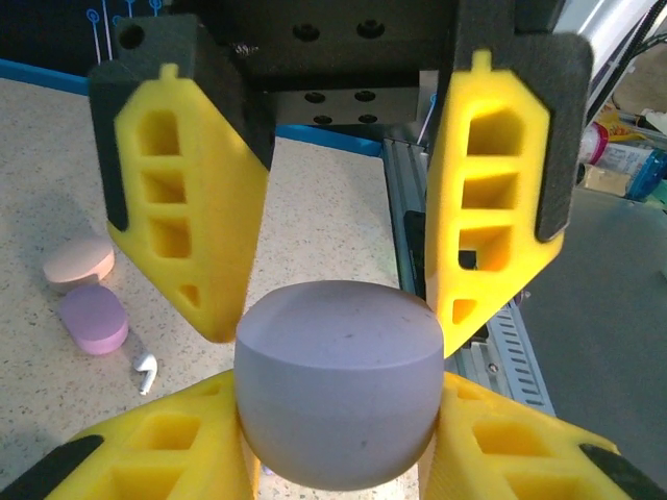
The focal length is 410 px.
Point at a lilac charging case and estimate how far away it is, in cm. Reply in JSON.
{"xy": [94, 315], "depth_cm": 31.3}
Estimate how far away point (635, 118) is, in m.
1.109
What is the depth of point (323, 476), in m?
0.063
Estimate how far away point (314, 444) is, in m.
0.061
